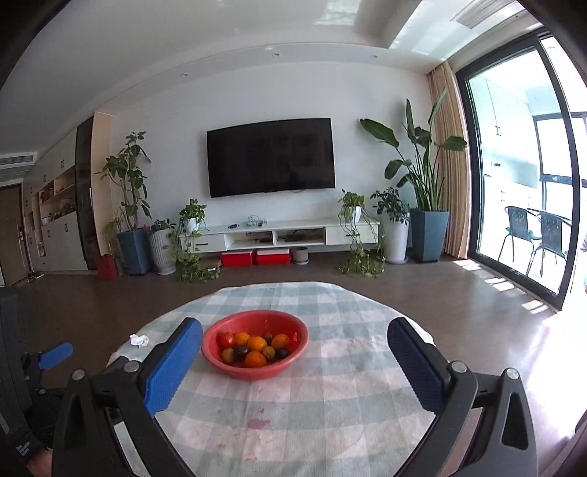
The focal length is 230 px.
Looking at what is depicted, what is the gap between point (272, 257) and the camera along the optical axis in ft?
7.67

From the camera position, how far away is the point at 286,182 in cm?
227.6

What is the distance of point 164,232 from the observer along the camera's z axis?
7.010 ft

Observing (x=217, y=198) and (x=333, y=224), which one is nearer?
(x=333, y=224)

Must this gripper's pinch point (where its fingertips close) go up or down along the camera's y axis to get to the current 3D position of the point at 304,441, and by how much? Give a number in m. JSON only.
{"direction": "down", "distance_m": 0.212}

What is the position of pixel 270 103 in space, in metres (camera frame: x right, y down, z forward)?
(-0.268, -1.674, 2.075)

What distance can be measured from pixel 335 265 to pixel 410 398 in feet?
6.54

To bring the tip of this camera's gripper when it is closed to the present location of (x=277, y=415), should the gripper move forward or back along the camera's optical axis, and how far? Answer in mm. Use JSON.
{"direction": "forward", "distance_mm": 141}

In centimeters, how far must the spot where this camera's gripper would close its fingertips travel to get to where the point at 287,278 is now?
190.2

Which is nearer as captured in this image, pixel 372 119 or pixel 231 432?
pixel 231 432

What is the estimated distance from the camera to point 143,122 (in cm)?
209.6

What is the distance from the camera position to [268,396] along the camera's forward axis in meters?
0.31

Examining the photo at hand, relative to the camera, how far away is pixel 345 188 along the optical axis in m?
2.31

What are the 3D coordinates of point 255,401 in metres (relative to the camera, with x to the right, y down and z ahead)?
(-0.061, 0.232, 0.297)

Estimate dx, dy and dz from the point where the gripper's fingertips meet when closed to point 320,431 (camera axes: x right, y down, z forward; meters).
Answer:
(0.035, 0.207, 0.109)

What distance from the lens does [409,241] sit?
2342 mm

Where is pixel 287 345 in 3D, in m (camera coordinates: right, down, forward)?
(-0.013, 0.174, 0.410)

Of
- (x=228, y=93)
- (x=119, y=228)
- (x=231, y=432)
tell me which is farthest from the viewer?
(x=119, y=228)

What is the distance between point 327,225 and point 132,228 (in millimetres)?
2300

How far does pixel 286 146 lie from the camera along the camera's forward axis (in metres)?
2.15

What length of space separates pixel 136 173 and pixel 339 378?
2905 millimetres

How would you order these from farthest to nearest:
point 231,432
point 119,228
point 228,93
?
point 119,228, point 228,93, point 231,432

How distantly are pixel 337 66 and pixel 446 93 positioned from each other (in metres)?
1.35

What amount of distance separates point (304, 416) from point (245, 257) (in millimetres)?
2156

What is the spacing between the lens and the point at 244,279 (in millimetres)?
2065

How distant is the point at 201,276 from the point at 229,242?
45.3cm
